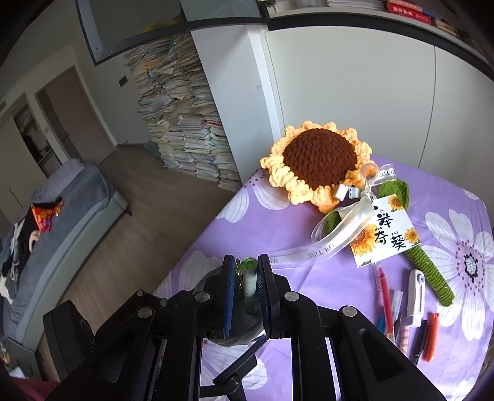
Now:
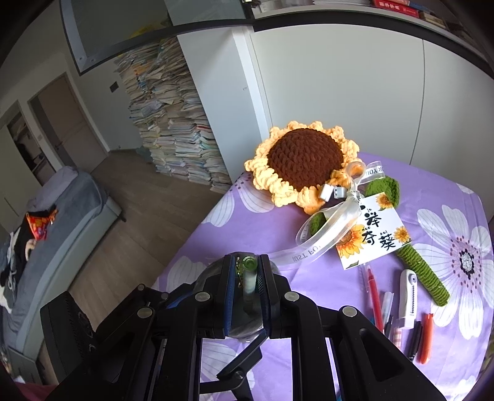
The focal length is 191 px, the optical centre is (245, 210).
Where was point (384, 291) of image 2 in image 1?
[393, 289]
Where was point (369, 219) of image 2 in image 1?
[381, 220]
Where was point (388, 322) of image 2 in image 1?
[397, 319]
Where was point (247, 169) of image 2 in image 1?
[263, 166]
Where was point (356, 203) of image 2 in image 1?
[369, 203]
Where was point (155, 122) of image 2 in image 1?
[165, 117]
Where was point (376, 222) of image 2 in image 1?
[387, 223]
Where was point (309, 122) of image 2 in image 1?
[323, 123]
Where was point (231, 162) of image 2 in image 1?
[241, 159]
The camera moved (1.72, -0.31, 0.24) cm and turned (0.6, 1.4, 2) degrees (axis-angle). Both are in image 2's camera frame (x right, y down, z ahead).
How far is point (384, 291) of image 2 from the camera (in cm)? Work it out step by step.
Match in image 1: (393, 289)
Lens distortion: too large to triangulate
Depth by eye: about 17.5 cm
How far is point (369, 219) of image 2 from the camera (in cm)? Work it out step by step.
Match in image 1: (381, 220)
Lens distortion: too large to triangulate
Depth by eye: about 21.4 cm
